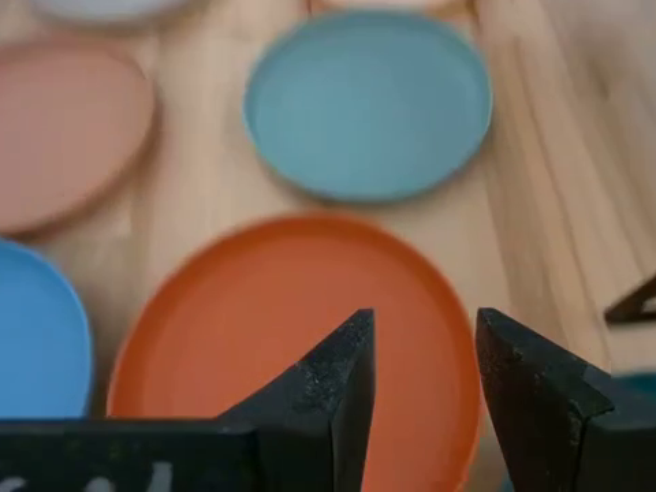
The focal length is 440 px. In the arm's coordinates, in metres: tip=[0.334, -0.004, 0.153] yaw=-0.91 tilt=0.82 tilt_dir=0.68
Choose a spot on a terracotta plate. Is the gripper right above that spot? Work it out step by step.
Terracotta plate: pixel (53, 94)
Where the gripper would land: (413, 403)
Offset right in the picture ≈ -0.283 m
Offset up in the picture ≈ 0.236 m
Picture right, in the arm's axes = (cos(yaw), sin(yaw)) = (cos(-0.91), sin(-0.91)) = (0.614, -0.790)
Picture up, in the arm's axes = (-sin(yaw), cos(yaw)) = (0.790, 0.614)
Move = offset right * picture right + offset up * picture up = -0.283 * (0.614, -0.790) + 0.236 * (0.790, 0.614) = (0.013, 0.368) m
Goal = tip + move = (0.334, -0.004) + (0.013, 0.368) = (0.347, 0.364) m
Distance to move = sqrt(0.013^2 + 0.368^2) = 0.368 m
Lined up (within 0.02 m)? 0.368 >= 0.02, so no
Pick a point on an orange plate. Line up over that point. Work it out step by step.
Orange plate: pixel (269, 289)
Where the gripper would land: (413, 403)
Offset right in the picture ≈ -0.087 m
Offset up in the picture ≈ 0.068 m
Picture right, in the arm's axes = (cos(yaw), sin(yaw)) = (cos(-0.91), sin(-0.91)) = (0.614, -0.790)
Picture up, in the arm's axes = (-sin(yaw), cos(yaw)) = (0.790, 0.614)
Move = offset right * picture right + offset up * picture up = -0.087 * (0.614, -0.790) + 0.068 * (0.790, 0.614) = (0.000, 0.110) m
Goal = tip + move = (0.334, -0.004) + (0.000, 0.110) = (0.334, 0.106) m
Distance to move = sqrt(0.000^2 + 0.110^2) = 0.110 m
Lined up before moving (within 0.02 m)? 0.110 >= 0.02, so no
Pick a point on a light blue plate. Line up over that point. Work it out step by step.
Light blue plate: pixel (369, 97)
Where the gripper would land: (413, 403)
Offset right in the picture ≈ -0.028 m
Offset up in the picture ≈ 0.227 m
Picture right, in the arm's axes = (cos(yaw), sin(yaw)) = (cos(-0.91), sin(-0.91)) = (0.614, -0.790)
Picture up, in the arm's axes = (-sin(yaw), cos(yaw)) = (0.790, 0.614)
Move = offset right * picture right + offset up * picture up = -0.028 * (0.614, -0.790) + 0.227 * (0.790, 0.614) = (0.162, 0.161) m
Goal = tip + move = (0.334, -0.004) + (0.162, 0.161) = (0.496, 0.157) m
Distance to move = sqrt(0.162^2 + 0.161^2) = 0.228 m
Lined up before moving (within 0.02 m)? 0.228 >= 0.02, so no
